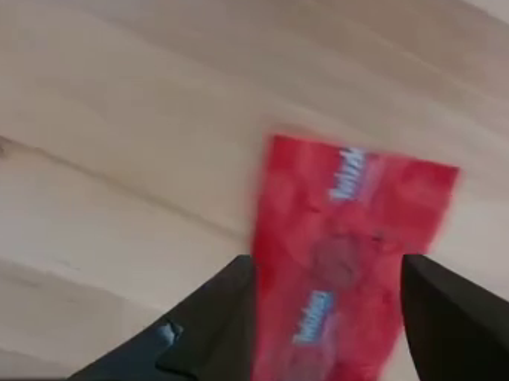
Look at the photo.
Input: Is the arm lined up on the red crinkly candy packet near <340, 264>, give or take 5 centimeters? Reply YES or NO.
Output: YES.
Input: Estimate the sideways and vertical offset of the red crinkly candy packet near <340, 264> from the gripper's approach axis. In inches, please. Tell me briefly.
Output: Move 0.2 inches right and 0.9 inches down.
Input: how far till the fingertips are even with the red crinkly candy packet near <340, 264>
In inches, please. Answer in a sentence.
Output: In the pointing direction, the distance still to close between the jaws and the red crinkly candy packet near <340, 264> is 1.9 inches.
